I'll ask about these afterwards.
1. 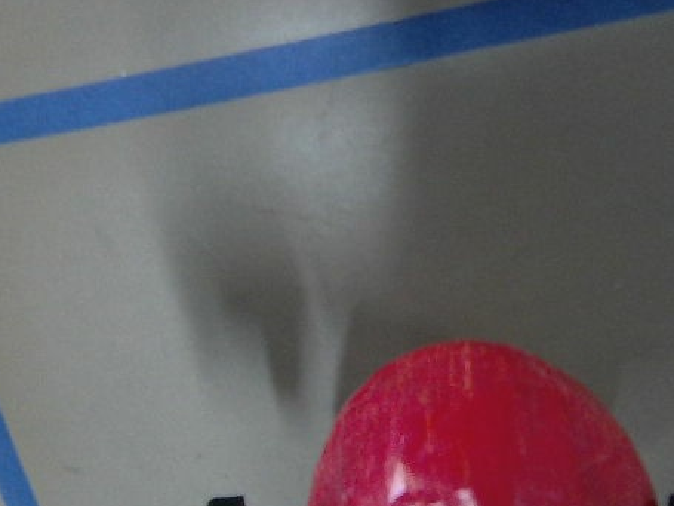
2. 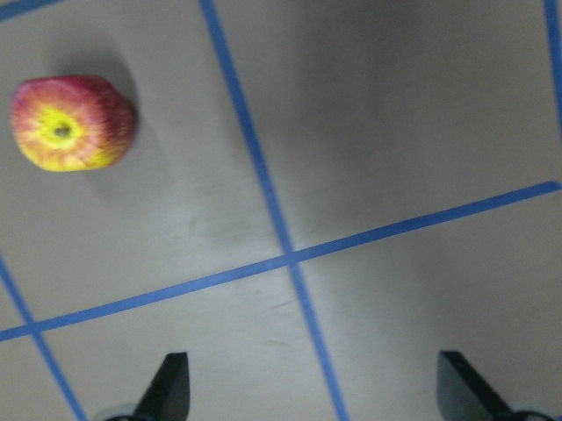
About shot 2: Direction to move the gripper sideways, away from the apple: right.
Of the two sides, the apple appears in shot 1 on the right.
